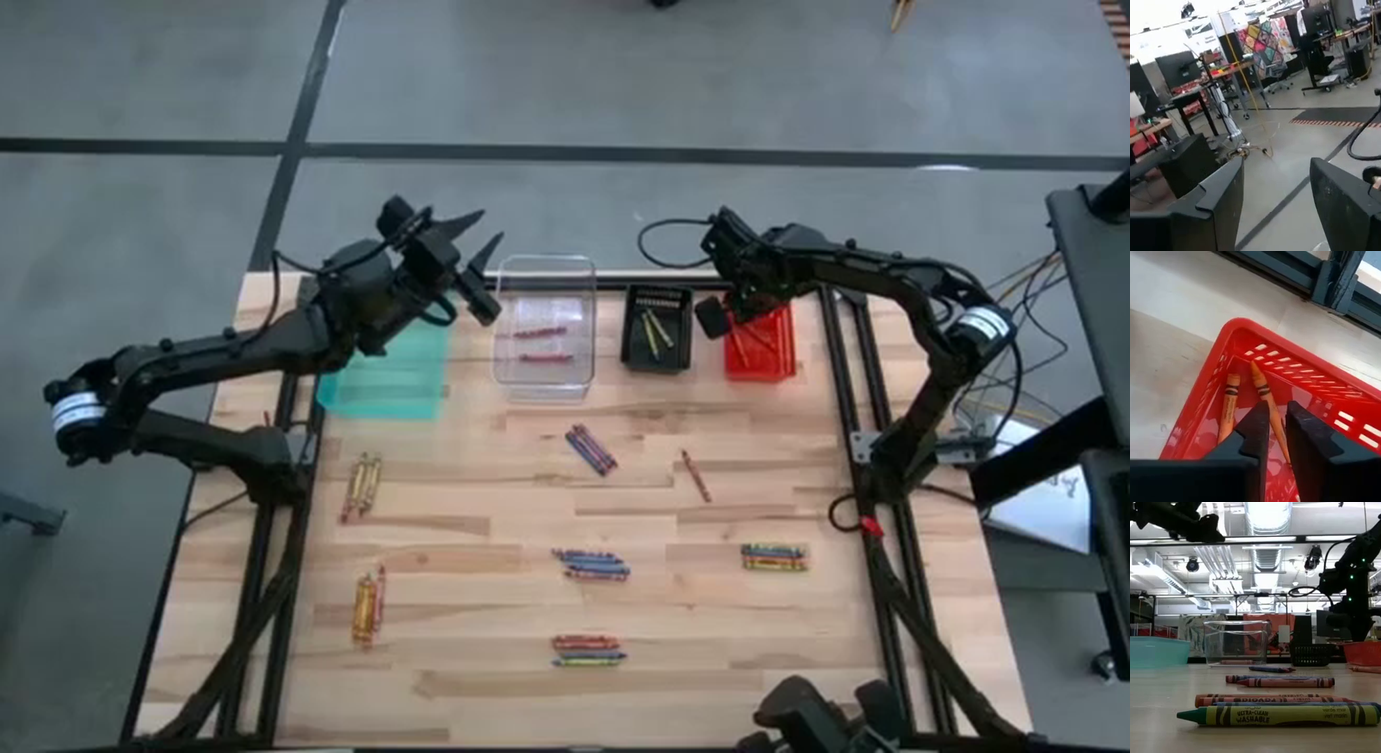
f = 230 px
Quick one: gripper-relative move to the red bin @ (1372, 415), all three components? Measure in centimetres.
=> 6.1 cm right, 1.7 cm down, 2.9 cm forward
